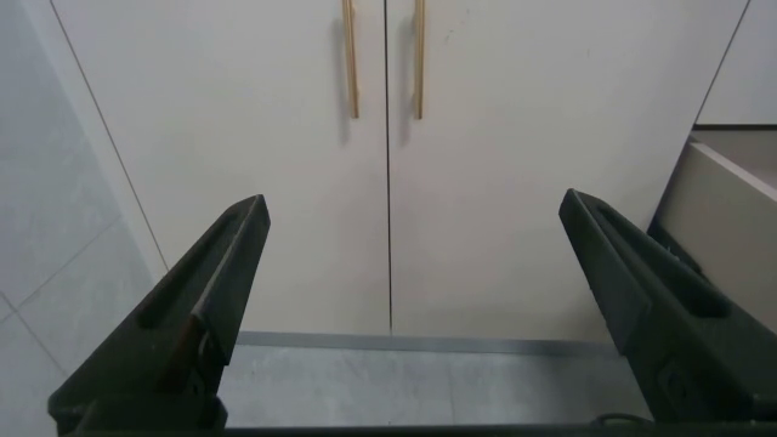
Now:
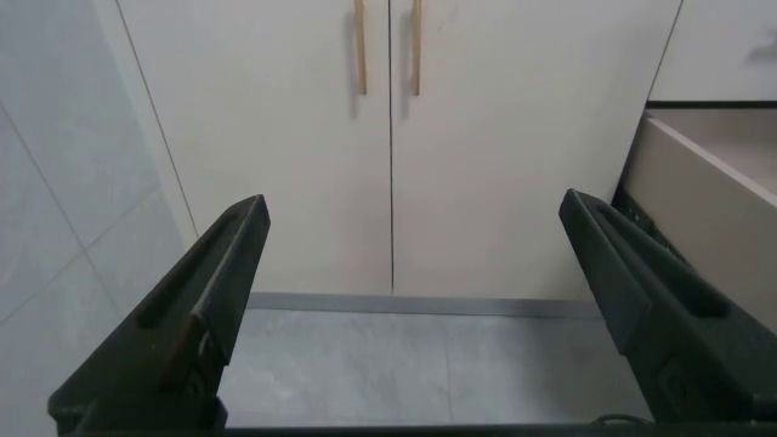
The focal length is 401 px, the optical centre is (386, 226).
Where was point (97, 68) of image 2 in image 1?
[32, 86]
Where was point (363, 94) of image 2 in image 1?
[354, 115]
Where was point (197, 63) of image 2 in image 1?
[156, 80]
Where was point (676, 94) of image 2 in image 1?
[730, 115]
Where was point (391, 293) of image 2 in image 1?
[389, 331]
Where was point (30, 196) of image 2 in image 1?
out of view
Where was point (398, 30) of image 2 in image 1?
[397, 41]
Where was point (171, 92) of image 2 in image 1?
[128, 113]
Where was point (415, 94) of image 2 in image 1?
[418, 116]
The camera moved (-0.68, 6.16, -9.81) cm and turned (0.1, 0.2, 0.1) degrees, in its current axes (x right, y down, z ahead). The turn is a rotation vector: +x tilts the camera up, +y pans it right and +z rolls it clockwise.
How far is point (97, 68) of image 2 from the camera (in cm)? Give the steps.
Same point in image 1: (32, 86)
Lens distortion: small
Without the rotation = (32, 86) rotated by (-0.1, -0.2, -0.1) degrees = (29, 87)
Shift in x = 29 − 97 = -68 px
Pixels from centre = 29 − 386 = -357 px
Depth = (focal length × move right − pixels from centre × move ahead) ÷ shift = (401 × (-0.68) − (-357) × (-9.81)) ÷ (-68) = (-272.68 − 3502.17) ÷ (-68) = -3774.85 ÷ (-68) = 55.5 cm
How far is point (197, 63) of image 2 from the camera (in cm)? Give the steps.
Same point in image 1: (156, 80)
Lens distortion: small
Without the rotation = (156, 80) rotated by (-0.1, -0.2, -0.1) degrees = (154, 81)
Shift in x = 154 − 197 = -43 px
Pixels from centre = 154 − 386 = -232 px
Depth = (focal length × move right − pixels from centre × move ahead) ÷ shift = (401 × (-0.68) − (-232) × (-9.81)) ÷ (-43) = (-272.68 − 2275.92) ÷ (-43) = -2548.6 ÷ (-43) = 59.3 cm
